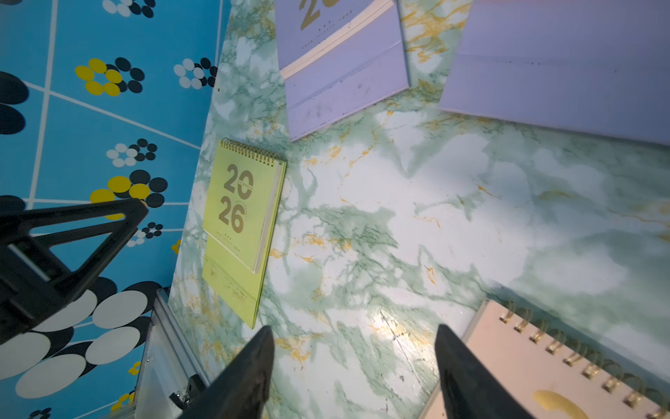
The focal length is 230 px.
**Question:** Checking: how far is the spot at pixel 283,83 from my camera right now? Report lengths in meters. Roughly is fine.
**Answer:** Approximately 0.30 m

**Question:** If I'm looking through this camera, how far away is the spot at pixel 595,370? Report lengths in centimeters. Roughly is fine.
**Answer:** Approximately 13 cm

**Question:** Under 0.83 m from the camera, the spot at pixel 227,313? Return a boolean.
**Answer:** True

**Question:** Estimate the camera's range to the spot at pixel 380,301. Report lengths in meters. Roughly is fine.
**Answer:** Approximately 0.21 m

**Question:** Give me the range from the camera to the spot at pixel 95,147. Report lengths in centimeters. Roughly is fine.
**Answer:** Approximately 36 cm

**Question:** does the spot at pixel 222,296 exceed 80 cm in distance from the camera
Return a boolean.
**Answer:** False

